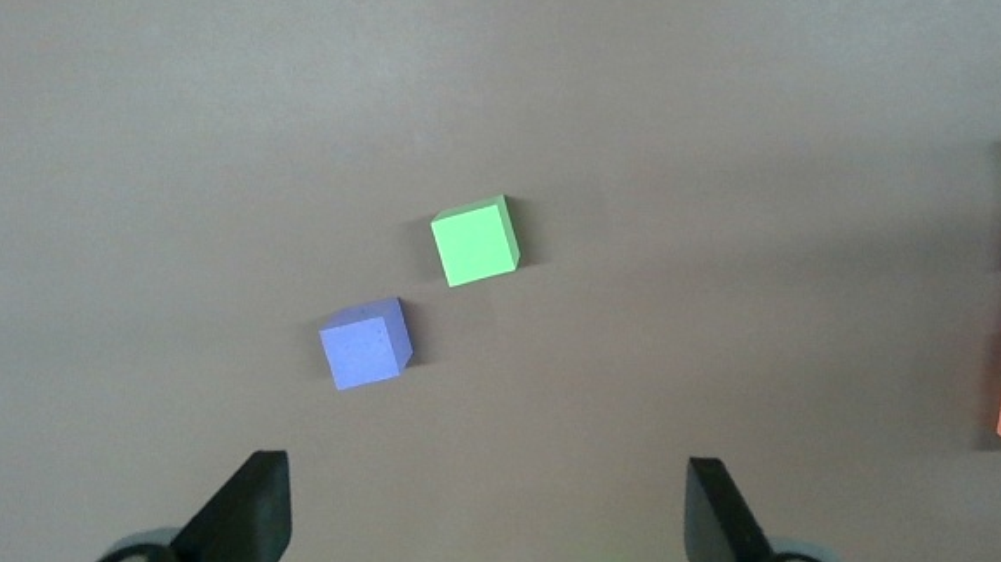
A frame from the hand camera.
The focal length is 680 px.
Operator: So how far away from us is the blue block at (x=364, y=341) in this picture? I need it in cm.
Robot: 60.9
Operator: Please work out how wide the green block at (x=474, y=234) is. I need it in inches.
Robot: 2.6
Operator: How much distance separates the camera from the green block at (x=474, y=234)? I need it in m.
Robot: 0.583
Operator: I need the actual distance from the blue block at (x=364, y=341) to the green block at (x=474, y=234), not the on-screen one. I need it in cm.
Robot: 14.3
